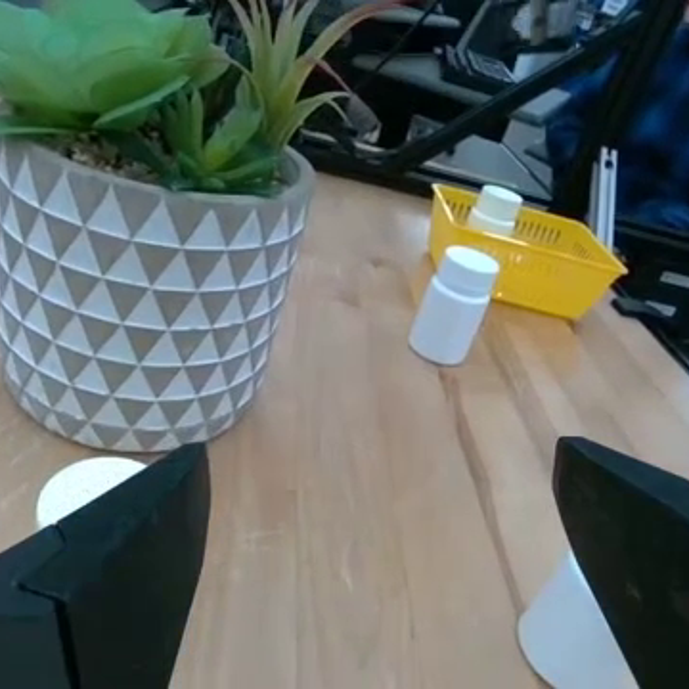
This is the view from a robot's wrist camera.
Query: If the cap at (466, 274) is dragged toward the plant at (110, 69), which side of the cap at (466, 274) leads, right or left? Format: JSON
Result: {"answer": "left"}
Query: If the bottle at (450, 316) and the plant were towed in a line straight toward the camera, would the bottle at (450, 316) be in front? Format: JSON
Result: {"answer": "no"}
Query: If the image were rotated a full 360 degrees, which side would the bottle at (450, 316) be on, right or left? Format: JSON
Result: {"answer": "right"}
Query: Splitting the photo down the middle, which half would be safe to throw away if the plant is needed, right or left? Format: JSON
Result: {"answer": "right"}
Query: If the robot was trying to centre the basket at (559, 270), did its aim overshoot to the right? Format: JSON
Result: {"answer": "no"}
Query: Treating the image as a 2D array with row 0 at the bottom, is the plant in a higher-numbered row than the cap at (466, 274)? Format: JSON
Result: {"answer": "yes"}
